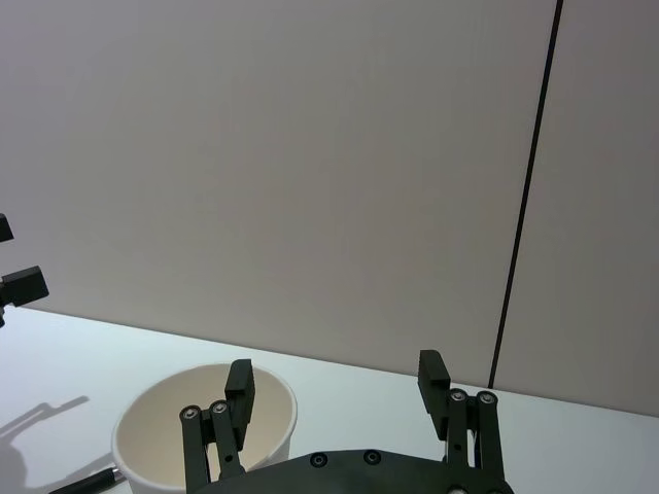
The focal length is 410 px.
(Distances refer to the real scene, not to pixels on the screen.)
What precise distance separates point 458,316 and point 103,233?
0.409 m

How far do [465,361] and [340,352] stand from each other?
131mm

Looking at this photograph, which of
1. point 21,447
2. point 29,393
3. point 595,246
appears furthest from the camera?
point 29,393

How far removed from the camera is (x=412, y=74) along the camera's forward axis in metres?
0.327

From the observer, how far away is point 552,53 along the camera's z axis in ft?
0.971

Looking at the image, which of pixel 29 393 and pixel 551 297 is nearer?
pixel 551 297

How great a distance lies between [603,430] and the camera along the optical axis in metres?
0.364

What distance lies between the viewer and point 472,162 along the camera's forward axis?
338 millimetres

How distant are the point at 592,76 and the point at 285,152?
9.90 inches

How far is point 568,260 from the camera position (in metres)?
0.344

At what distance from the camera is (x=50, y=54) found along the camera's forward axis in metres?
0.409

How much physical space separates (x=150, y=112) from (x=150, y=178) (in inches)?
2.70

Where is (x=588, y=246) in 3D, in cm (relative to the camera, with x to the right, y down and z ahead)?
(21.8, -0.1, 33.5)

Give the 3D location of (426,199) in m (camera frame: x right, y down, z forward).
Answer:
(0.088, -0.043, 0.360)

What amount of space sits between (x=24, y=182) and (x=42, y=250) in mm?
87

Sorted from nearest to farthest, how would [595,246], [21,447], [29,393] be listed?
[595,246] → [21,447] → [29,393]

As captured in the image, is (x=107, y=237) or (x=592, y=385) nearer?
(x=592, y=385)

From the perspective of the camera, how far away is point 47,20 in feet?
1.299

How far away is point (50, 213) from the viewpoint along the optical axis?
1.590 ft

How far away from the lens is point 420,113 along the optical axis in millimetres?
336

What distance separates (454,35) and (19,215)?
20.88 inches

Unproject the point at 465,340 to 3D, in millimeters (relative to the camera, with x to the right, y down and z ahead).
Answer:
(136, 91, 397)

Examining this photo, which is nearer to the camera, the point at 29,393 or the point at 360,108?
the point at 360,108
